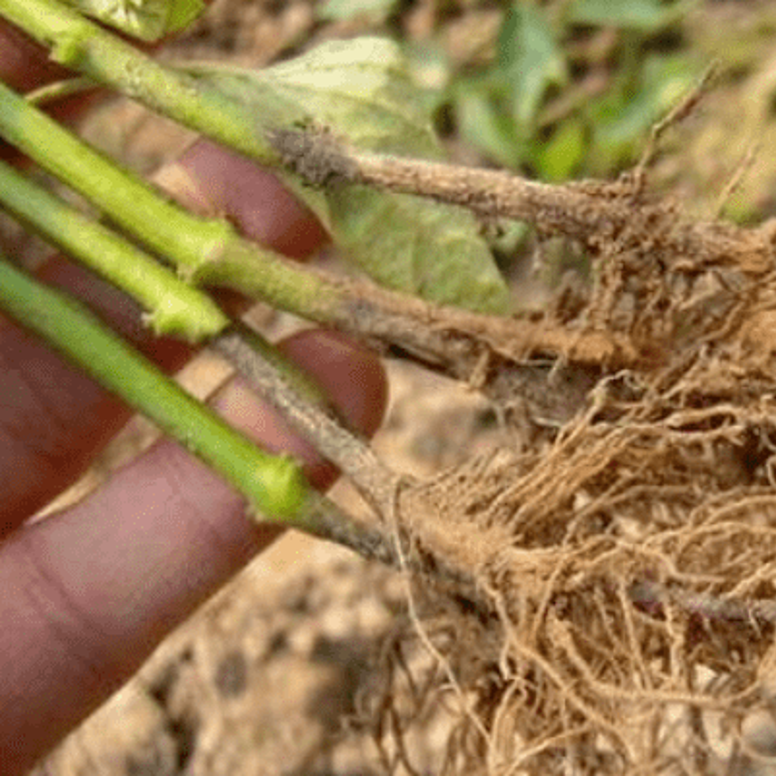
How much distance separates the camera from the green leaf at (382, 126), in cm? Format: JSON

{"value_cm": 43.1}

